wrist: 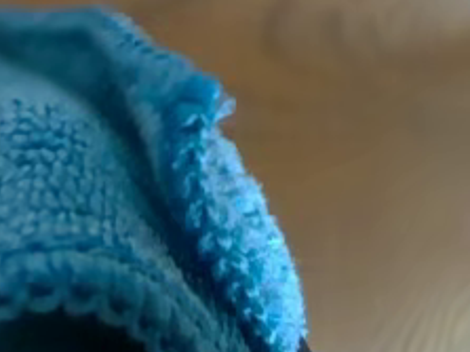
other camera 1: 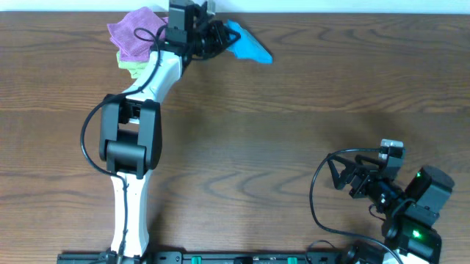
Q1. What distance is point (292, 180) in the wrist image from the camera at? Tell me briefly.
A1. 0.395 meters.

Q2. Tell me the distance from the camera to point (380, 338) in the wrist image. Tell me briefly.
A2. Looks like 0.487 meters.

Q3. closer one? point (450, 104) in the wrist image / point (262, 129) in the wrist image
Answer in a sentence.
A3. That's point (262, 129) in the wrist image.

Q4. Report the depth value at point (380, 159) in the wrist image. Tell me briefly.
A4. 0.516 meters.

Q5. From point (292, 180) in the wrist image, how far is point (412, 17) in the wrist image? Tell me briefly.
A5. Around 0.295 meters, point to point.

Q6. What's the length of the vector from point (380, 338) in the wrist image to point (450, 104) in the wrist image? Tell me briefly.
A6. approx 0.302 meters

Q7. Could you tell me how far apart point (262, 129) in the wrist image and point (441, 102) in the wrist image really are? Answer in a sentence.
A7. I get 0.358 meters.

